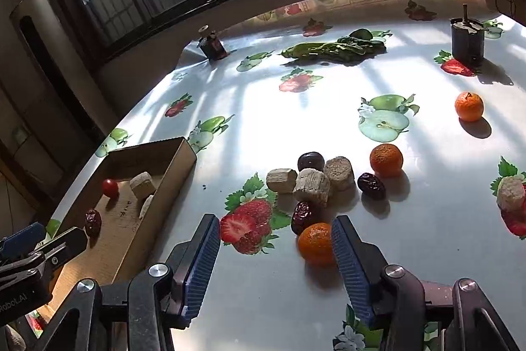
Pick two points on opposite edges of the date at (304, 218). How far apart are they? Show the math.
Real size ≈ 2.6 cm
Endpoints: (291, 218), (322, 219)
Apparent size = √((322 − 291)² + (219 − 218)²) = 31 px
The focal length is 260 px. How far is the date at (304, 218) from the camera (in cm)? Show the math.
Depth = focal length × real size ÷ apparent size = 260 × 2.6 ÷ 31 = 21.8 cm
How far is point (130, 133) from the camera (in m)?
0.52
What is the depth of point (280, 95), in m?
0.40
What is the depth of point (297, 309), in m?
0.17
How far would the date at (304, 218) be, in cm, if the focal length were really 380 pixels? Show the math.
Depth = focal length × real size ÷ apparent size = 380 × 2.6 ÷ 31 = 31.9 cm
